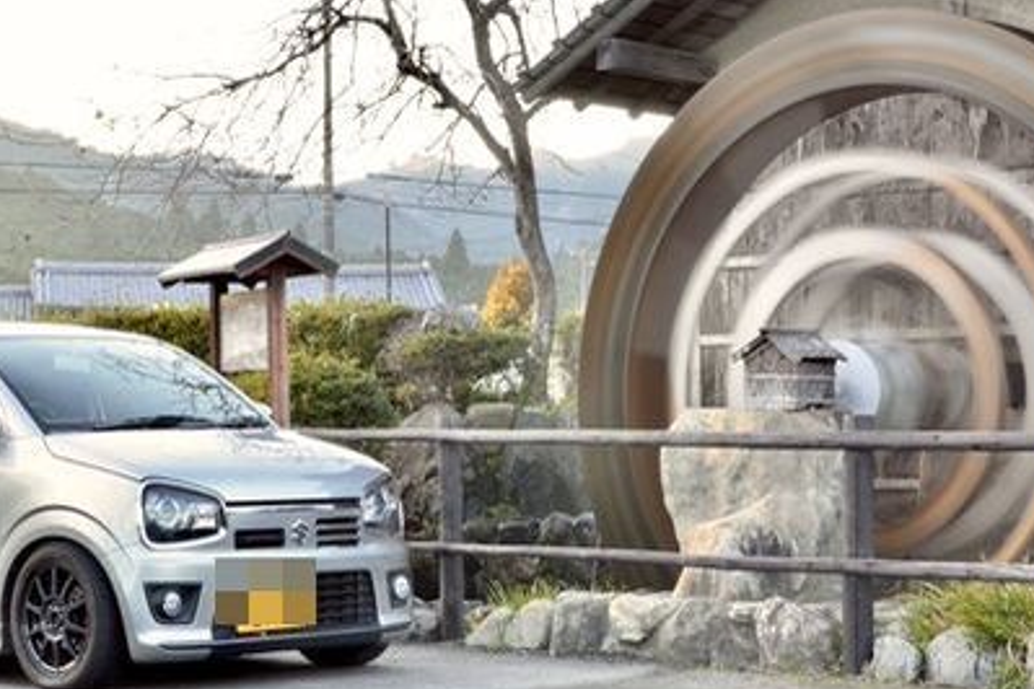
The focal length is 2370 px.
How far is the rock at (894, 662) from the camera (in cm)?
1081.2
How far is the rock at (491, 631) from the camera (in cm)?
1270.3
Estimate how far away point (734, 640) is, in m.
11.570
